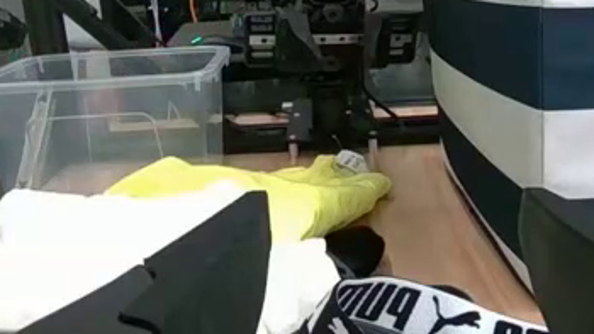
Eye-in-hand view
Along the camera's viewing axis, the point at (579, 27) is 307 mm out.
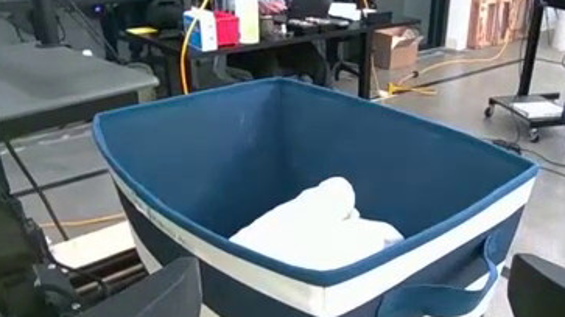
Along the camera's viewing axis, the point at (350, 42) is 3660 mm out.
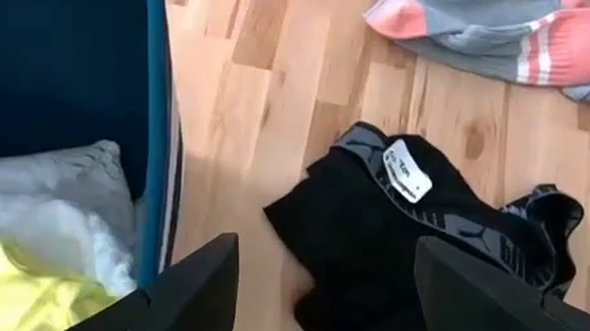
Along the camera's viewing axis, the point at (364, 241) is 348 mm out.
